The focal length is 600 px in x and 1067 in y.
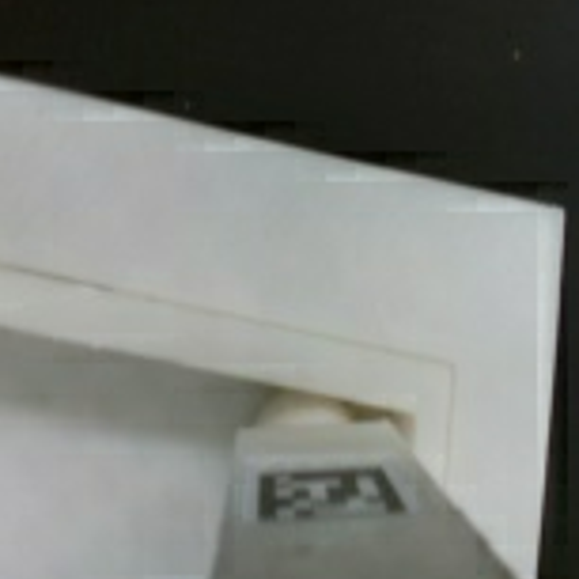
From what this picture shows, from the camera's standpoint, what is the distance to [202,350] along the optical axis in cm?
11.8

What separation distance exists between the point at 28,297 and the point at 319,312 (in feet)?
0.19

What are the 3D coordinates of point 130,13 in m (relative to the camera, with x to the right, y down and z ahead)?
(-0.037, -0.037, 0.143)

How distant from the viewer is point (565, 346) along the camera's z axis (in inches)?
5.86

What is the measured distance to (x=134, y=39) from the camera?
0.472 ft

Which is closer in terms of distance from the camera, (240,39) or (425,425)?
(425,425)

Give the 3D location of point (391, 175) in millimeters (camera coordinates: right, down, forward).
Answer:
(20, -13, 118)

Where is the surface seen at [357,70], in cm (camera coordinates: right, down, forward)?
(1.6, -3.0, 14.5)

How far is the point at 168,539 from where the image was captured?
0.15 meters

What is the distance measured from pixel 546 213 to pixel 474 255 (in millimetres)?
15

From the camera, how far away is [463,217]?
0.12 m

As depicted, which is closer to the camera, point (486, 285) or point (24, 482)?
point (486, 285)

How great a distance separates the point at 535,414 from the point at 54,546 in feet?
0.37

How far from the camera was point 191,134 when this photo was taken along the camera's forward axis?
0.380 feet

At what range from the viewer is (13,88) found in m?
0.12

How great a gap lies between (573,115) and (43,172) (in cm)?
12.1

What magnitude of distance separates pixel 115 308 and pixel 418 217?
0.198 ft

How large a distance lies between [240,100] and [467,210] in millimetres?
57

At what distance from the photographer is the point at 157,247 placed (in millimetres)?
117

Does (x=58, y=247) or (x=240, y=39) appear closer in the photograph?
(x=58, y=247)

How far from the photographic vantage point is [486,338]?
12.0 centimetres
